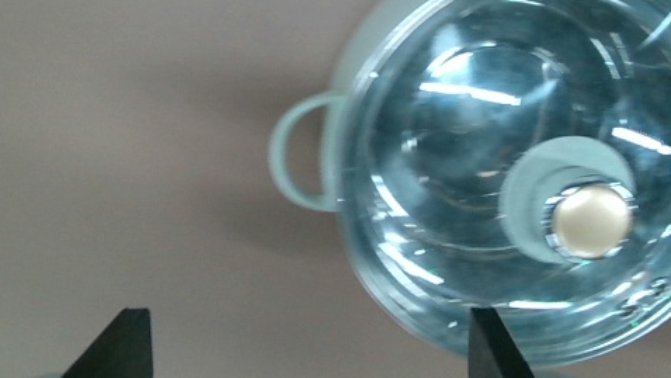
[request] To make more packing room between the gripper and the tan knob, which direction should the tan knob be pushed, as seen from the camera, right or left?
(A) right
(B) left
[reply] A
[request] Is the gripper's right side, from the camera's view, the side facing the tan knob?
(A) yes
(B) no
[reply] A
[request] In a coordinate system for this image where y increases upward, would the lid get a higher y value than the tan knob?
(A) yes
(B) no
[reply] A
